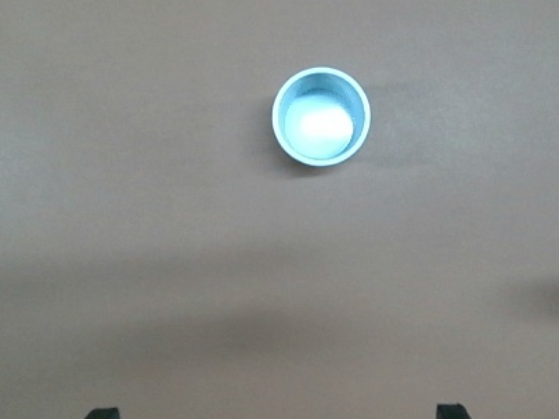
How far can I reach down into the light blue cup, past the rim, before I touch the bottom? around 0.084 m
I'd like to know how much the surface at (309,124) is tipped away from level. around 3 deg
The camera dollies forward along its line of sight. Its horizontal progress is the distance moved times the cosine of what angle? around 83 deg
